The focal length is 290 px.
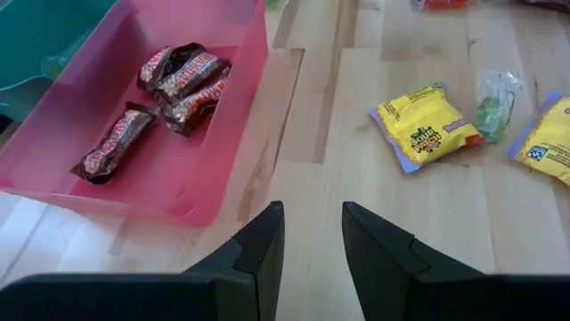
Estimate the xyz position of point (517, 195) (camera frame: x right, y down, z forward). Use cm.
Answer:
(17.8, 2.5, 22.0)

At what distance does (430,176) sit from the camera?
0.240 metres

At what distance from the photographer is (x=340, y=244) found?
0.738 ft

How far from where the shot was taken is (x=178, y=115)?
0.284 m

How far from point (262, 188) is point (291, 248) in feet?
0.198

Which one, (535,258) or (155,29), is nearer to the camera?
(535,258)

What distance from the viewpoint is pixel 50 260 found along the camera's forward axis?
0.848 feet

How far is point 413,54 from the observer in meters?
0.312

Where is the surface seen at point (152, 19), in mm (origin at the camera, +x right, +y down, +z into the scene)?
(-169, -181, 360)

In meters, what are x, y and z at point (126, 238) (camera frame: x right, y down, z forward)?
(-0.144, 0.068, 0.257)

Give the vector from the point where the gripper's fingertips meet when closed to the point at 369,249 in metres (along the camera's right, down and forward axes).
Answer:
(0.012, 0.004, -0.031)

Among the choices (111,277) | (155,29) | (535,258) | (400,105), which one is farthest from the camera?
(155,29)

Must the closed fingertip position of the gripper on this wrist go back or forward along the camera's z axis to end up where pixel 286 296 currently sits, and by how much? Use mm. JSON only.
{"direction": "forward", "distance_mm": 103}

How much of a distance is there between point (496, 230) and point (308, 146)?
0.162 m

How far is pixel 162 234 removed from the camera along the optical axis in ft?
0.833

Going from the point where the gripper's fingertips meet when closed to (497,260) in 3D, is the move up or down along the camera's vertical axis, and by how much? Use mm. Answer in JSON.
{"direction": "down", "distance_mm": 50}

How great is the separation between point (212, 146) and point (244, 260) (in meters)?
0.174

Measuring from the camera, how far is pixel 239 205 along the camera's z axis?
10.09 inches

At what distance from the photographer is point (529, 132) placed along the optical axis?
24.0 cm

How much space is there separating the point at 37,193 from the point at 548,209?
387mm

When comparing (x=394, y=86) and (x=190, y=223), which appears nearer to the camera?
(x=190, y=223)

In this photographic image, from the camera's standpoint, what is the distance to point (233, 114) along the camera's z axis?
26.4cm

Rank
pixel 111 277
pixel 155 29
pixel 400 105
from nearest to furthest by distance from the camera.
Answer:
pixel 111 277
pixel 400 105
pixel 155 29

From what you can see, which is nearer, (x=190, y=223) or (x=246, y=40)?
(x=190, y=223)

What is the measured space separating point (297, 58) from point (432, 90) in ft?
0.508

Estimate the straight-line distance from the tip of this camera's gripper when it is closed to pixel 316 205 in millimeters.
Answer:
136

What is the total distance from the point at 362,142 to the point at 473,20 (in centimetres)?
20.8
